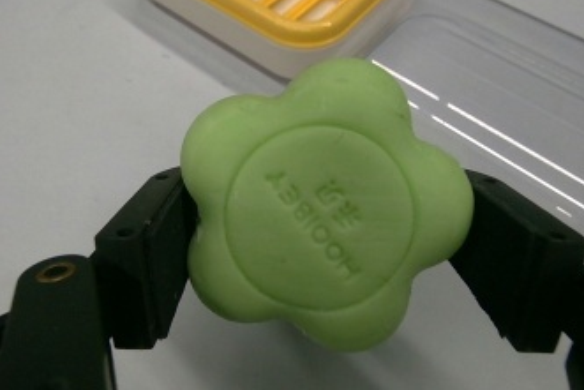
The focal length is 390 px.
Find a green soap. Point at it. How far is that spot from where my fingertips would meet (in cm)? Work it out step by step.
Where the fingertips would meet: pixel (317, 200), depth ≈ 11.2 cm
Green soap: pixel (332, 200), depth ≈ 7.3 cm
Ahead = object depth − fingertip depth = 7.3 − 11.2 = -3.9 cm
Right of the fingertips ≈ 0.0 cm
Down from the fingertips ≈ -0.2 cm
Distance = √(ahead² + right² + down²) = √((-3.9)² + 0.0² + (-0.2)²) = 3.9 cm
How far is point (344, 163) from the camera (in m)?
0.072
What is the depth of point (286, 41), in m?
0.158
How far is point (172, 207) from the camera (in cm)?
7.8
